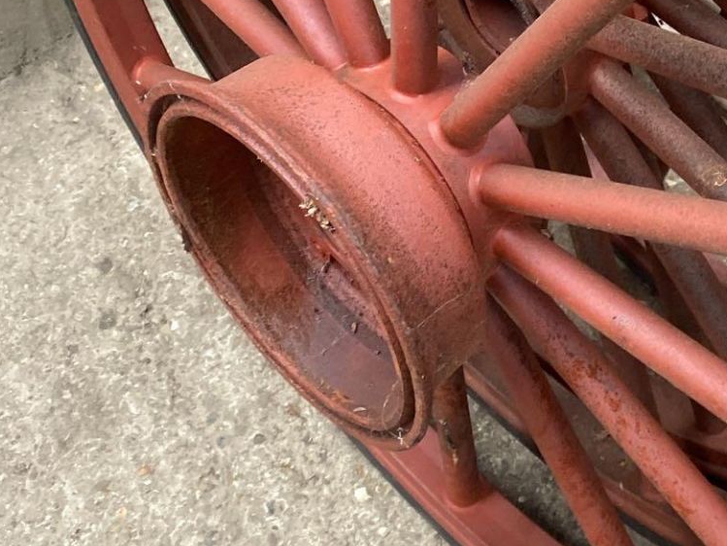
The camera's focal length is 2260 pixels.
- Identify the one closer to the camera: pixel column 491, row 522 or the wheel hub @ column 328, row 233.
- The wheel hub @ column 328, row 233.
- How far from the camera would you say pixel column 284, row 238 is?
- Roughly 134.6 cm.
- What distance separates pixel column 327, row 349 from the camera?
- Roughly 130.1 cm.
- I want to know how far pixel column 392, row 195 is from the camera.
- Roughly 111.0 cm.
